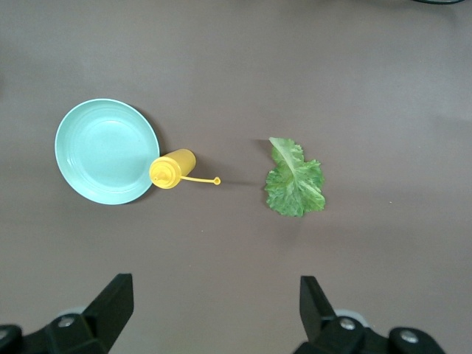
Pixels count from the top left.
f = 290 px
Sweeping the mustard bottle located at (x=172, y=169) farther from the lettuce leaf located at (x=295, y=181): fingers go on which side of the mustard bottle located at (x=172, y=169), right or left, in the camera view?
Right
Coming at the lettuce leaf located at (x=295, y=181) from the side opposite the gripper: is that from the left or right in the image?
Right
